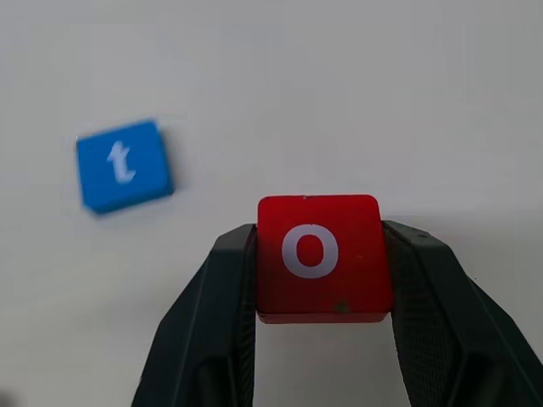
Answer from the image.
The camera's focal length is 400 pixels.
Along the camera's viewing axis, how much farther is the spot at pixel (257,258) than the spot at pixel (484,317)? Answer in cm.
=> The spot at pixel (257,258) is farther by 2.8 cm.
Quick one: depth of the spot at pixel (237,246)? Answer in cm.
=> 8.1 cm or so.
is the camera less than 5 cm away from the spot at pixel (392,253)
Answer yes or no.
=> no
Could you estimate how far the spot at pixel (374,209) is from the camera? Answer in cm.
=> Somewhere near 9.5 cm.
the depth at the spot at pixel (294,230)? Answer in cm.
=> That's 9.3 cm.
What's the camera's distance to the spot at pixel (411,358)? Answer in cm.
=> Around 7.7 cm.
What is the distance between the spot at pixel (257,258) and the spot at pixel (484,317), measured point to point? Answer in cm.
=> approx 4.7 cm
